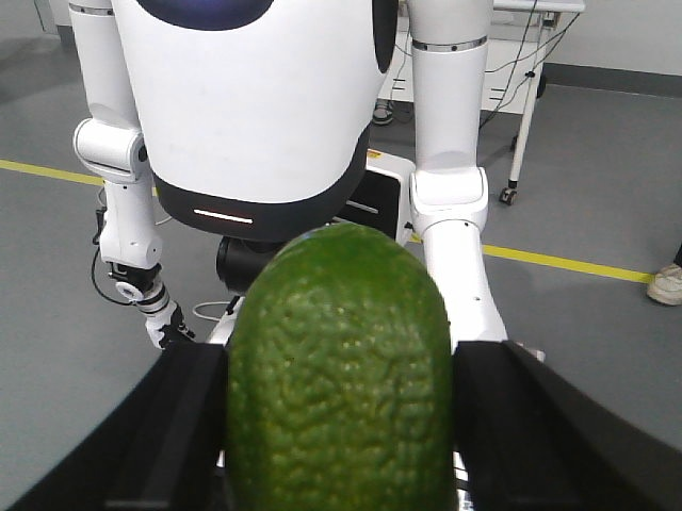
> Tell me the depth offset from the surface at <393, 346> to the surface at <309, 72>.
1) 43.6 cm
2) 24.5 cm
1
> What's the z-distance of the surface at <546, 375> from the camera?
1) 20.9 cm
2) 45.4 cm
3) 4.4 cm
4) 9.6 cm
4
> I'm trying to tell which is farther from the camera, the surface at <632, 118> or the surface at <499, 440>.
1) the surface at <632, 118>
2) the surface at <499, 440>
1
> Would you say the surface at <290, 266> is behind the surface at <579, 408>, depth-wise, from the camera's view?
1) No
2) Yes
2
